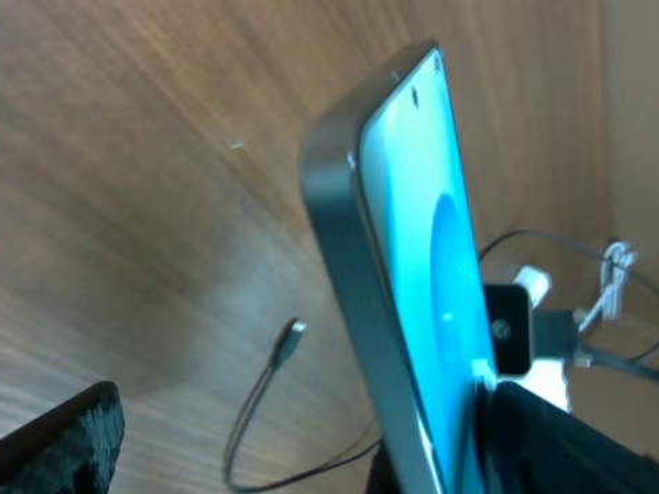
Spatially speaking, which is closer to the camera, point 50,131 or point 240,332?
point 50,131

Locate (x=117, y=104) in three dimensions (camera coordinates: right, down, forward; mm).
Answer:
(-101, -68, 207)

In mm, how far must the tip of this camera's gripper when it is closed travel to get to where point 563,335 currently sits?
146

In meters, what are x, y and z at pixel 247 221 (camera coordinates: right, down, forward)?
(-0.052, -0.016, 0.279)

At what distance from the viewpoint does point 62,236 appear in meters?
0.21

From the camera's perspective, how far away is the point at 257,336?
0.32 metres

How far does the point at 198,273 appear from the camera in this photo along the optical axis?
26.9 cm

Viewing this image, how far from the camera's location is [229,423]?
0.34 metres

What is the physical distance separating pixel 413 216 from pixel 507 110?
0.39 metres

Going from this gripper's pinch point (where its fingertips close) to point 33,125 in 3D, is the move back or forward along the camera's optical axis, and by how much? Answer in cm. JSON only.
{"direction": "forward", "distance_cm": 9.4}

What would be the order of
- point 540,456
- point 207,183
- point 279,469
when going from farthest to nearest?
point 279,469
point 207,183
point 540,456

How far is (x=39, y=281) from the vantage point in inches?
8.38

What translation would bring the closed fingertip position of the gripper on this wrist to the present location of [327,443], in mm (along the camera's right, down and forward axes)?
(2, 157, 336)

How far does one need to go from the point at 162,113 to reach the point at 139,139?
0.058 ft

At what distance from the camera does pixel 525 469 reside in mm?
84

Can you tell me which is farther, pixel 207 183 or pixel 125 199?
pixel 207 183

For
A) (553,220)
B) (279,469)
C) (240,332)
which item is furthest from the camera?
(553,220)

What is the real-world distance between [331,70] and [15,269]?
20.6 centimetres

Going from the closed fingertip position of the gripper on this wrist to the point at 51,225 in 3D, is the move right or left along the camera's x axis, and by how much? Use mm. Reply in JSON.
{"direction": "left", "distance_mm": 129}

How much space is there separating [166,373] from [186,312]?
45mm

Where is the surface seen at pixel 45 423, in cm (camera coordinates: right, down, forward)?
(-4.6, 2.9, 7.0)

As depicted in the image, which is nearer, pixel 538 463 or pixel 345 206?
pixel 345 206

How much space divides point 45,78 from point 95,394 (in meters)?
0.16

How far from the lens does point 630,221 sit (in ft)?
2.26

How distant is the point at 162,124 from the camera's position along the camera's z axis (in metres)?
0.22

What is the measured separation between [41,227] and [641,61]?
1.861 feet

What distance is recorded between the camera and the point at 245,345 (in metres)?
0.32
